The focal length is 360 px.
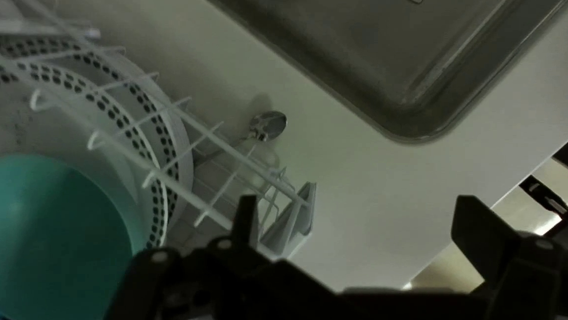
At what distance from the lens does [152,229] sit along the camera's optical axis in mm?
377

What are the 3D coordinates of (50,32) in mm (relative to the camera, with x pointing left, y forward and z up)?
(239, 376, 130)

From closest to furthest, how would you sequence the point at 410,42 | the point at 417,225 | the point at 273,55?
1. the point at 273,55
2. the point at 417,225
3. the point at 410,42

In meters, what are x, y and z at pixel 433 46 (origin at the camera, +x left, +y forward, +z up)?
(-0.199, 0.485, 0.151)

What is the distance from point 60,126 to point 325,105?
277 mm

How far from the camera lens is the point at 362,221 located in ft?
1.474

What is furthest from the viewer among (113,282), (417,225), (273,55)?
(417,225)

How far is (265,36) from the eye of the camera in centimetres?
40.0

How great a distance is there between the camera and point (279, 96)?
41.1 cm

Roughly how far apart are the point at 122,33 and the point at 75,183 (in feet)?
0.585

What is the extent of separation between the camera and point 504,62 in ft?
1.218

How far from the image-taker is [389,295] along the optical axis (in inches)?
3.71

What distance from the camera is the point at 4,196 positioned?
35.2 centimetres

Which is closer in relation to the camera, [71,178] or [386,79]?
[71,178]

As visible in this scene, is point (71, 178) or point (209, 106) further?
point (209, 106)

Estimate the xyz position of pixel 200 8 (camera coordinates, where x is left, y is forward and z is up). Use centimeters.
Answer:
(8.9, 39.4, 16.3)

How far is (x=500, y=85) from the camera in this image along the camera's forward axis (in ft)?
1.206

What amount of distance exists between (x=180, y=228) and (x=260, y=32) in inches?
10.65

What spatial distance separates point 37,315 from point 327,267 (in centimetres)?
32.4

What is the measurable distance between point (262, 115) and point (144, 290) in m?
0.327

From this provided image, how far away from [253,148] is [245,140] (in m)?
0.013

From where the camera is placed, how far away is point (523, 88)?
0.365m

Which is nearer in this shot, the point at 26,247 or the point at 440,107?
the point at 26,247
